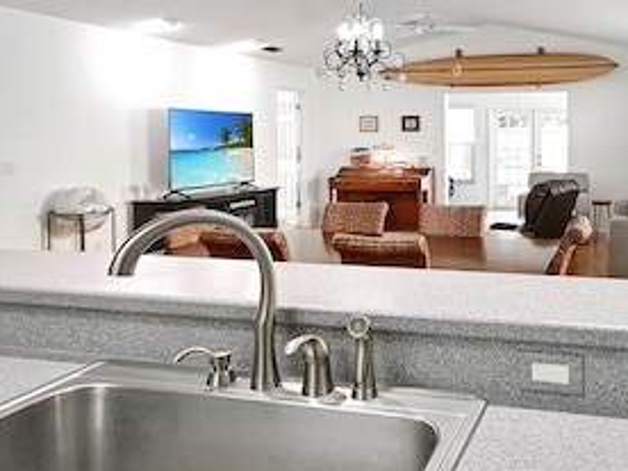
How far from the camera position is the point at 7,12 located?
5.69 metres

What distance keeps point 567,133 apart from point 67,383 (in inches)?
325

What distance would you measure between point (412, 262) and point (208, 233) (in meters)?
1.31

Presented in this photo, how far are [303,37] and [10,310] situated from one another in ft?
21.4

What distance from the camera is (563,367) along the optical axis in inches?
43.8

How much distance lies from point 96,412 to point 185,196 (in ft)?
19.1

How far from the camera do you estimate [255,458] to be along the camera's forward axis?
4.22 ft

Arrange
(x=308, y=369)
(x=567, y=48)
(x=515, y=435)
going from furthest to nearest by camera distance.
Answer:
(x=567, y=48)
(x=308, y=369)
(x=515, y=435)

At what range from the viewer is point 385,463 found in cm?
117

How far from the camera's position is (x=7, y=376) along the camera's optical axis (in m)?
1.54

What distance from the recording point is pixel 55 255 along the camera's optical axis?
2.03 m

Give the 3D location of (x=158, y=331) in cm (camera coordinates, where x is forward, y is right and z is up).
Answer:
(152, -30, -18)

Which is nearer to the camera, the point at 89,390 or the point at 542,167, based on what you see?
the point at 89,390

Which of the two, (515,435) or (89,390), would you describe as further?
(89,390)

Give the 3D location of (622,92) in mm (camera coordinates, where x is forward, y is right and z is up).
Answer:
(8080, 4095, 1883)

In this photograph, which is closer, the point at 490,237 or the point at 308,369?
the point at 308,369

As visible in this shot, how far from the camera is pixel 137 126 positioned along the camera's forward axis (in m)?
7.00

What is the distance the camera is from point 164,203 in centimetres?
681

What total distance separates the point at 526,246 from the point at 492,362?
2631 millimetres

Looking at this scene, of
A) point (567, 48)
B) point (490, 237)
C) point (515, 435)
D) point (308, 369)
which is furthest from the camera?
point (567, 48)

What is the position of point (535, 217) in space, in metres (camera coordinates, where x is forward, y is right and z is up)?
(4.91, 1.71, 0.13)

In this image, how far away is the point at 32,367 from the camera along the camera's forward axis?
5.21 ft

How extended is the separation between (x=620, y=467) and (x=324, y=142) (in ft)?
30.8
